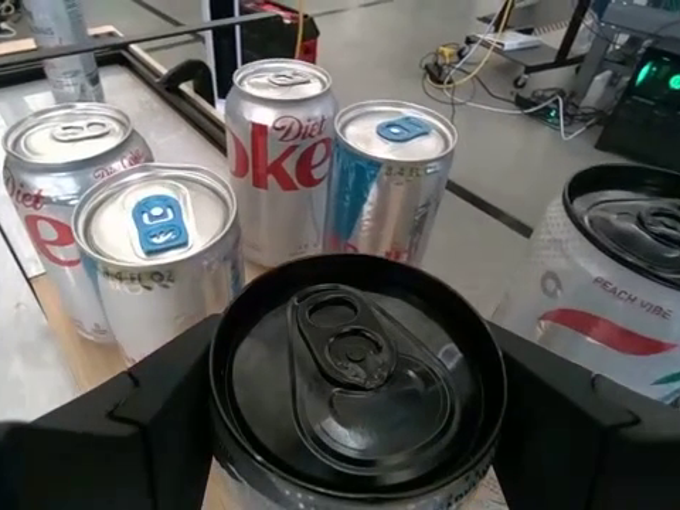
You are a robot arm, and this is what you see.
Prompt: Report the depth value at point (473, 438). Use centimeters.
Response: approximately 8.0 cm

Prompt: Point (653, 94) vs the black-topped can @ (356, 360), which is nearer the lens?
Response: the black-topped can @ (356, 360)

